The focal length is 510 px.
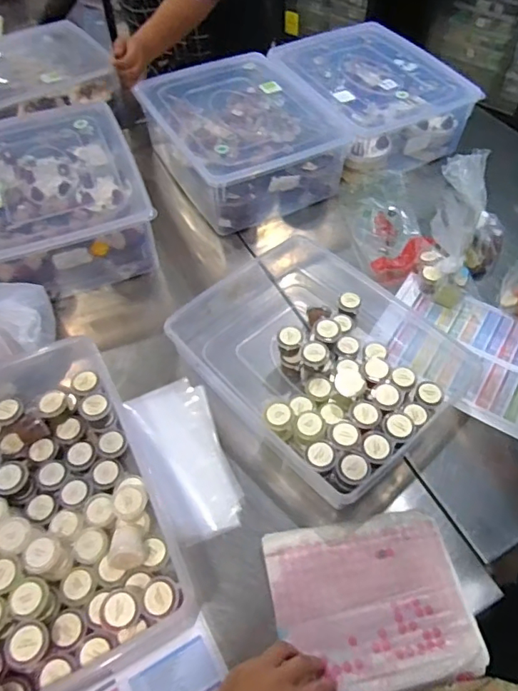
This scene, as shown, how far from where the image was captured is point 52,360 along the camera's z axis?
68.2 centimetres

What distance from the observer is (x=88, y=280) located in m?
0.859

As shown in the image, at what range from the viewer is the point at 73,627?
51.7 cm

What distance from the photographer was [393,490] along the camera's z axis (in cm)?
62.8

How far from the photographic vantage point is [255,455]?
0.660 m

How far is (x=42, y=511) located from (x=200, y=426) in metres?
0.213

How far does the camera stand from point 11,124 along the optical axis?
35.68 inches

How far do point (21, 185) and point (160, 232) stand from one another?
0.295 meters

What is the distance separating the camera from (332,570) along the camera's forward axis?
1.883 ft

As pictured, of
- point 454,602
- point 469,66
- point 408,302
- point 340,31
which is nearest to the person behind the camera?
point 454,602

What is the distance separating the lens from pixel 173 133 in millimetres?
913

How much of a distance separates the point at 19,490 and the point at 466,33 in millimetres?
2232

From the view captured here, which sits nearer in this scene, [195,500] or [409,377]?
[195,500]

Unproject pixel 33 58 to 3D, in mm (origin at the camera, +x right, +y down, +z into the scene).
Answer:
(-487, -620, 1096)

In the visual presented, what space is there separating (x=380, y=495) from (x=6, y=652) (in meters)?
0.429

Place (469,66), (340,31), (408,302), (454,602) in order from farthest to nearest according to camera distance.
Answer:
1. (469,66)
2. (340,31)
3. (408,302)
4. (454,602)

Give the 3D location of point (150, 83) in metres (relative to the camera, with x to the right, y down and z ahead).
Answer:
(-0.212, -0.509, 0.985)

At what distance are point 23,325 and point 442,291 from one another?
0.608 meters

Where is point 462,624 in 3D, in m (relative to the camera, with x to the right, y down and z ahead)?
(0.217, 0.297, 0.539)

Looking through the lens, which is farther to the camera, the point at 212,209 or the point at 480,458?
the point at 212,209

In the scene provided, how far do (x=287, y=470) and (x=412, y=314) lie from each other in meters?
0.320

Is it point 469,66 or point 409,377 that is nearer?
point 409,377

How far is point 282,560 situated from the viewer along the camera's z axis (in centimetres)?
58.0
